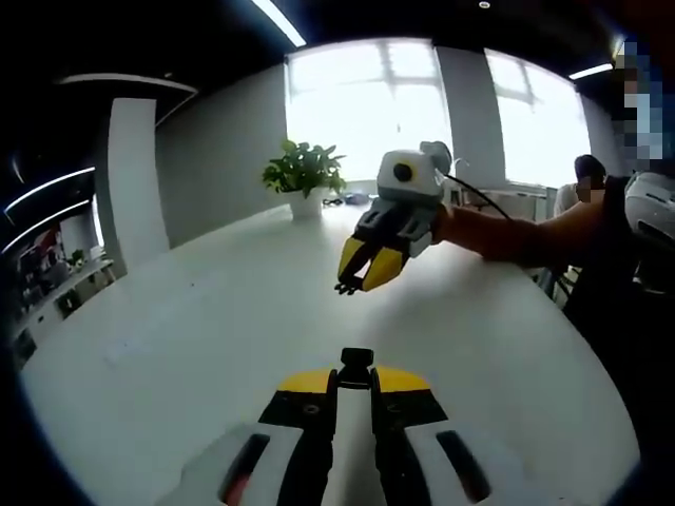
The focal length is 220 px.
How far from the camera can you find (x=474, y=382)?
144 mm

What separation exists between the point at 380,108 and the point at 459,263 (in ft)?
7.620

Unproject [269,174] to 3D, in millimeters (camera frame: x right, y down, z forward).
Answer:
(-354, -412, 905)

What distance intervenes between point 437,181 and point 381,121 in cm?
230.6

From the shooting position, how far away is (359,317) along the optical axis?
25.3cm

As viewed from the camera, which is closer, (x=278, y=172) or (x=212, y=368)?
(x=212, y=368)

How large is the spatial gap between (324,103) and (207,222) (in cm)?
212.1

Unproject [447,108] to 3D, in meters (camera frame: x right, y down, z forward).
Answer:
(1.041, -1.654, 1.742)

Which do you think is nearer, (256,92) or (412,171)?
(412,171)

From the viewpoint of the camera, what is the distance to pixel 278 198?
2378 mm

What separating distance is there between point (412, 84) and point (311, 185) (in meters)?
2.080

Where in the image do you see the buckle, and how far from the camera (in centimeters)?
(357, 359), 12.9 centimeters

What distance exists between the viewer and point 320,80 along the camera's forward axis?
189.1 cm

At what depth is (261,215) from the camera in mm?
1314

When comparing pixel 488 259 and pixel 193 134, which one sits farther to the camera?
pixel 193 134

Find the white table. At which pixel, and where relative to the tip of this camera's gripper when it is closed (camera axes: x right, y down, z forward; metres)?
(211,337), offset (-0.167, 0.038, 0.106)

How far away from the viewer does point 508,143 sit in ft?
5.632

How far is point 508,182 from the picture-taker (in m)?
1.889

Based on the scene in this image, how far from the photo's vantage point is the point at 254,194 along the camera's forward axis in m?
2.375
